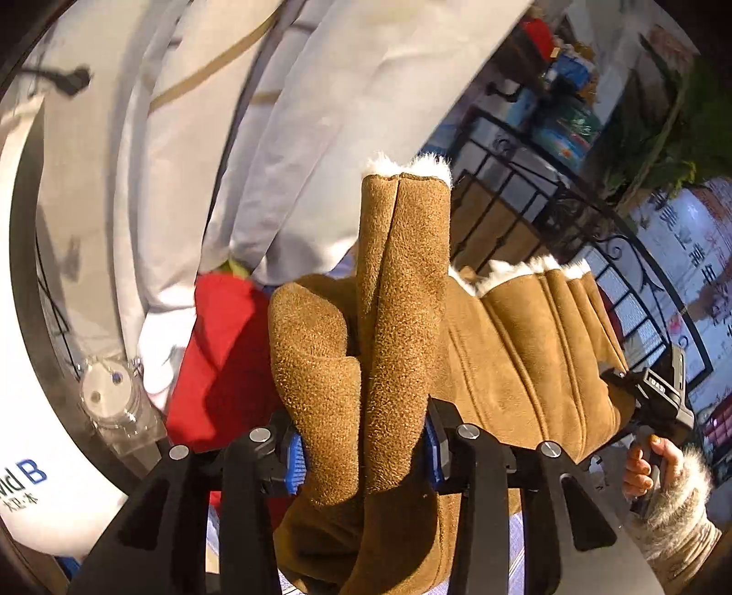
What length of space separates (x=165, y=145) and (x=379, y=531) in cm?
35.0

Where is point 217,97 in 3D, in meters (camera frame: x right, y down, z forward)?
(-0.150, -0.216, 0.200)

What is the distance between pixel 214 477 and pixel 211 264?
1.468 feet

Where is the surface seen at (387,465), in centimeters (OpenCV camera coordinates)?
(0.8, 5.0, 7.9)

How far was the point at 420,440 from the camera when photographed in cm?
8.2

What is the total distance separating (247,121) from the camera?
24.4 centimetres

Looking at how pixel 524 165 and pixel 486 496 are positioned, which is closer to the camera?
pixel 486 496

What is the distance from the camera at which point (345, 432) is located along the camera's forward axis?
83 mm

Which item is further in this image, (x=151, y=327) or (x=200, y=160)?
(x=151, y=327)

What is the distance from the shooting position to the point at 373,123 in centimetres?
27.1

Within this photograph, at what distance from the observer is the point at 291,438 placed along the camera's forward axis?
7.7 cm

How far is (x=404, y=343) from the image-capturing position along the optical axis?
8.7cm

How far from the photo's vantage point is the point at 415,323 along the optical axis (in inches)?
3.47

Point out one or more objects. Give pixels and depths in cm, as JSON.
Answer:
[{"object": "brown suede coat", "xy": [403, 293], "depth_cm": 9.0}]

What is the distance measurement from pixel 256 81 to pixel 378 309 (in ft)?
0.987

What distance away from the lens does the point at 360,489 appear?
0.271 feet

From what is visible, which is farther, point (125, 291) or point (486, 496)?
point (125, 291)

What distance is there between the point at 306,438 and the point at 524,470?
6.8cm
